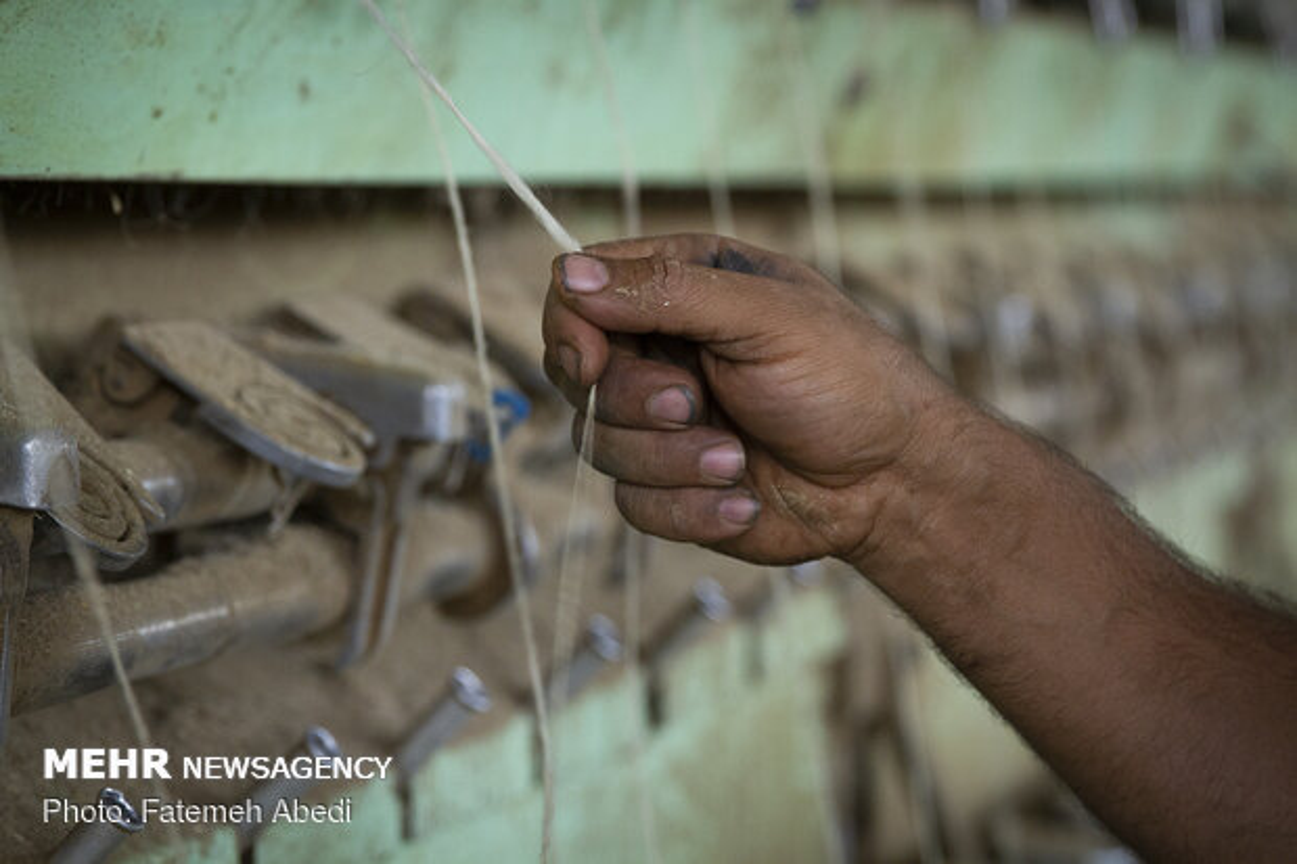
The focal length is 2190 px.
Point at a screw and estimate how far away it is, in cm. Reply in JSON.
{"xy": [287, 783], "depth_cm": 74.9}
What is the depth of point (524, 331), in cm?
97.1
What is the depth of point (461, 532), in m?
0.92
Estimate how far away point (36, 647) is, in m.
0.69
